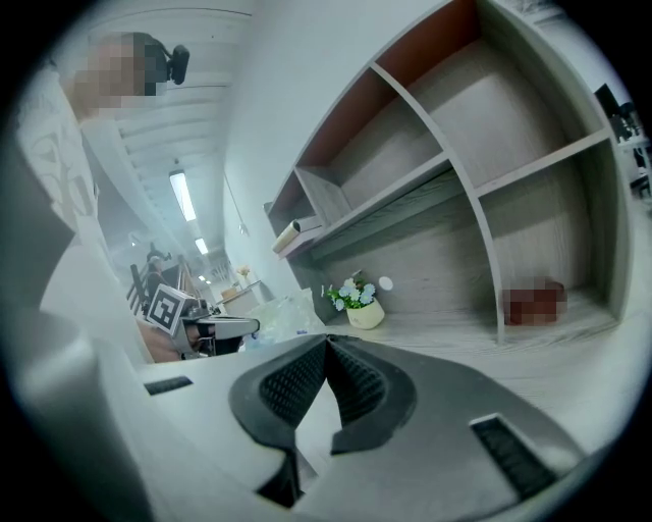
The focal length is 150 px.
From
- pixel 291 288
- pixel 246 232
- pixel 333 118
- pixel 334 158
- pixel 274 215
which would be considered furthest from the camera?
pixel 246 232

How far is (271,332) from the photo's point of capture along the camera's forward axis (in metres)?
0.232

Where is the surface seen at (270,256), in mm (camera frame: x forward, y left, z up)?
(1240, 468, 12)

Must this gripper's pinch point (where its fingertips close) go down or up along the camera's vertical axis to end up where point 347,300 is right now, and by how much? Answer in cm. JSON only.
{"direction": "down", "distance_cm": 8.0}

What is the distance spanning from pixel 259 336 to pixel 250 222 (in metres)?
1.339

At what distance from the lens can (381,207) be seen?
1.217ft

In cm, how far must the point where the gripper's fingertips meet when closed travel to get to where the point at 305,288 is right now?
56.9

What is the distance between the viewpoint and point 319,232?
47.1cm

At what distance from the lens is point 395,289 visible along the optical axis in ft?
1.511

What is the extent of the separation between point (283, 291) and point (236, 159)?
1.235 metres

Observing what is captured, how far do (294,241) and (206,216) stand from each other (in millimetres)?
3049

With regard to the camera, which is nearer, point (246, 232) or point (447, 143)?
point (447, 143)

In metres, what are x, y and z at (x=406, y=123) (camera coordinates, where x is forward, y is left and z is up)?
(0.260, -0.183, 0.305)

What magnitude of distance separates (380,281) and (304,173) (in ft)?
1.358

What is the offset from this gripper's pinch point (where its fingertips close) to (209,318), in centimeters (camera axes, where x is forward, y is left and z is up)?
(11.8, 20.2, -5.5)

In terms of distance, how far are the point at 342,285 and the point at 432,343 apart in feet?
1.338

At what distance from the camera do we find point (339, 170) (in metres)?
0.445

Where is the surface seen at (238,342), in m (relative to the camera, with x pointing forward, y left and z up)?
(0.250, 0.168, -0.161)

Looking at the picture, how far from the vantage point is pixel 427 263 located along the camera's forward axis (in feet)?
1.178

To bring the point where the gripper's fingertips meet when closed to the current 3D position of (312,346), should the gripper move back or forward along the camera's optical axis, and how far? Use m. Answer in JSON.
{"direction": "back", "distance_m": 0.019}

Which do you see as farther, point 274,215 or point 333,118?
point 274,215

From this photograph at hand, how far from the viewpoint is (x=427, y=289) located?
381 millimetres

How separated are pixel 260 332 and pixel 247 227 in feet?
4.903

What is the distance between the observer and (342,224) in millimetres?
362

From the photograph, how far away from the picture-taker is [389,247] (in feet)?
1.398

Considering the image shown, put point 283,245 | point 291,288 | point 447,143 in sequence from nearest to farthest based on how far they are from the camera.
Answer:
point 447,143
point 283,245
point 291,288
